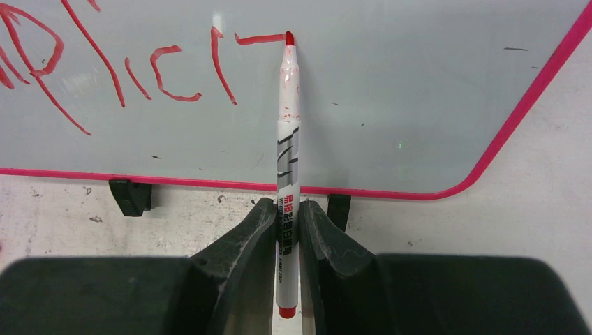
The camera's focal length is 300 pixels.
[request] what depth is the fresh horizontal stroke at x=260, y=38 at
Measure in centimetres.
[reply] 12.0 centimetres
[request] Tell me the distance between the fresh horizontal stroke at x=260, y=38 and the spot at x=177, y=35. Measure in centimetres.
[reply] 3.5 centimetres
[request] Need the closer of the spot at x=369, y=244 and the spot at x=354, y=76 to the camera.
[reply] the spot at x=354, y=76
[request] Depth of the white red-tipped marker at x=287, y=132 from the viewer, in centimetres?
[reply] 12.6 centimetres
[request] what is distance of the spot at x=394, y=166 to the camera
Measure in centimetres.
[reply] 16.5 centimetres
